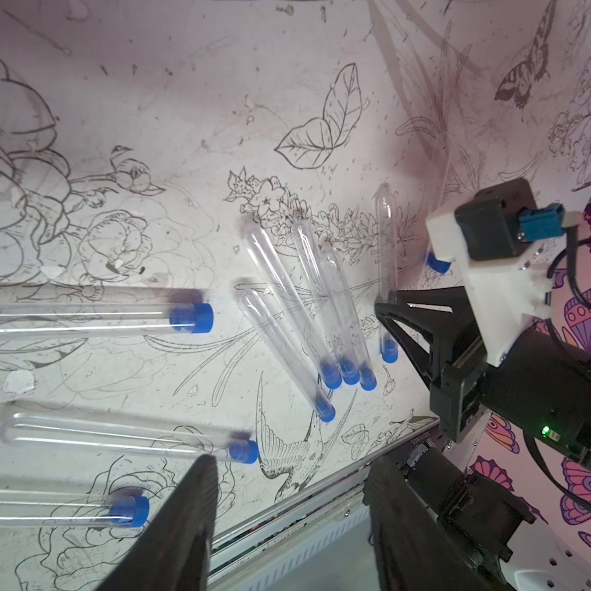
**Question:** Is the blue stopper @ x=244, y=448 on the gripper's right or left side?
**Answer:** left

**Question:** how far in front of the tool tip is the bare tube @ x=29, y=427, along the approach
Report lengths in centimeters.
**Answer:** approx. 5.3 cm

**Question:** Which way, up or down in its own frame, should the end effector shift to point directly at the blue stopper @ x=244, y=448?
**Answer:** down

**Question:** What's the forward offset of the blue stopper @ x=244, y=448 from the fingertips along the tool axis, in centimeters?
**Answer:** approx. 10.8 cm

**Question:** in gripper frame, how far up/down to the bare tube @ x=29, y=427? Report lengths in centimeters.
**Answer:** 4.2 cm down

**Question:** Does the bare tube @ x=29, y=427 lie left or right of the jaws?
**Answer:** left

